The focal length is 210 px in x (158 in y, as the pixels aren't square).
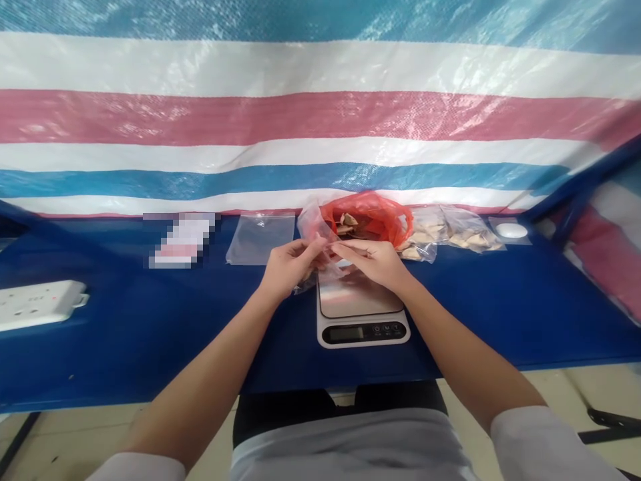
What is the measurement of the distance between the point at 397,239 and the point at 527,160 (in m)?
0.33

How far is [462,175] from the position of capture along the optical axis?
40.8 cm

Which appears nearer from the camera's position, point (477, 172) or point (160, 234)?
point (477, 172)

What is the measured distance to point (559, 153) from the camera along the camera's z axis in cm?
35.1

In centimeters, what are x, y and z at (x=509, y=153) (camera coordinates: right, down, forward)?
(34.9, -21.4, 35.4)

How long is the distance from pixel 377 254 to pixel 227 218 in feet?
1.29

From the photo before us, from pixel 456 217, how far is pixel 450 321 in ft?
0.98

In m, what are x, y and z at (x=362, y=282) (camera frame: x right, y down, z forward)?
(0.079, 0.102, 0.386)

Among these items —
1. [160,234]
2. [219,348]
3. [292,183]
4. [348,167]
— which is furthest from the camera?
[160,234]

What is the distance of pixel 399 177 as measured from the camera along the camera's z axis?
1.308ft

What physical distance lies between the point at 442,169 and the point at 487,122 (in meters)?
0.11

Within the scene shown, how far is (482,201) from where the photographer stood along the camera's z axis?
0.47m

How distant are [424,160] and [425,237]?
0.626ft

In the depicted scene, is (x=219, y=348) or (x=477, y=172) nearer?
(x=219, y=348)

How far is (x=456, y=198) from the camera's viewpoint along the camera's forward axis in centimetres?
48.1

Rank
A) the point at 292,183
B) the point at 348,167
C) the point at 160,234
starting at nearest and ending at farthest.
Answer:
1. the point at 348,167
2. the point at 292,183
3. the point at 160,234

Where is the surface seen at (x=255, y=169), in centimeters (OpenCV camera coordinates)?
(-11.3, -16.8, 39.4)

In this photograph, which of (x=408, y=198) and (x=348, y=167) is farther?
(x=408, y=198)

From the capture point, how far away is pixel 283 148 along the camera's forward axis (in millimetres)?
346

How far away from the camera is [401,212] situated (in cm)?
39.3

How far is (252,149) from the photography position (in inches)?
13.27

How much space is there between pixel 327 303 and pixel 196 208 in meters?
0.39

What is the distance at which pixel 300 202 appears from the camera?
47.0cm
